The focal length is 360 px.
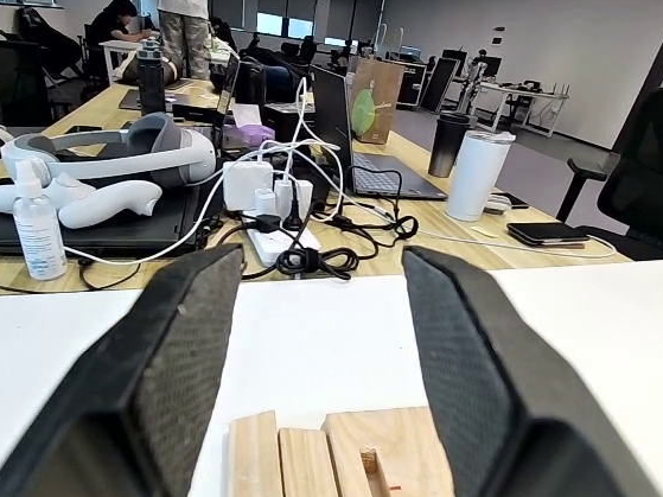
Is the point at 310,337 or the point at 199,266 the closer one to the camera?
the point at 199,266

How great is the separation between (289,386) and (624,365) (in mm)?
394

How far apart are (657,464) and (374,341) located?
26.7cm

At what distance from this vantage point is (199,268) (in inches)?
3.06

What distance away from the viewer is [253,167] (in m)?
0.558

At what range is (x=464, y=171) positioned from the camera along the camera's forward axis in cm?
74.0

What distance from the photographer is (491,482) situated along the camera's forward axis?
0.191 feet

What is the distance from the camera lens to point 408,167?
1049 mm

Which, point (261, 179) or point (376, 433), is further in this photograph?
point (261, 179)

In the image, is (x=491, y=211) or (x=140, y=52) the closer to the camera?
(x=491, y=211)

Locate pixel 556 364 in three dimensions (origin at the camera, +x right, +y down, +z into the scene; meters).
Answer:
(0.035, 0.018, 0.057)

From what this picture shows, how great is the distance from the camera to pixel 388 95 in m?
1.264

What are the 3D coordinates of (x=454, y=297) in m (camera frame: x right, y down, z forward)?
(0.024, 0.009, 0.071)

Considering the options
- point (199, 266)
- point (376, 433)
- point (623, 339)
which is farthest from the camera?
point (623, 339)

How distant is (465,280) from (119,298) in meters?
0.416

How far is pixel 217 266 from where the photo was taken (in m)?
0.084

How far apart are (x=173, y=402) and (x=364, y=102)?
4.425 ft

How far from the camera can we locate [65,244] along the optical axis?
1.443ft

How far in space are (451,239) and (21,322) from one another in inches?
24.92

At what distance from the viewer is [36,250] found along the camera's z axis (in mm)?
387

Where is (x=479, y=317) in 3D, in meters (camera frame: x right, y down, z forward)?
(0.026, 0.012, 0.065)

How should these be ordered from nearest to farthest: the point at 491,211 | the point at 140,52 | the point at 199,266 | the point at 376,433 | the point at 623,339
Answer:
the point at 199,266, the point at 376,433, the point at 623,339, the point at 491,211, the point at 140,52
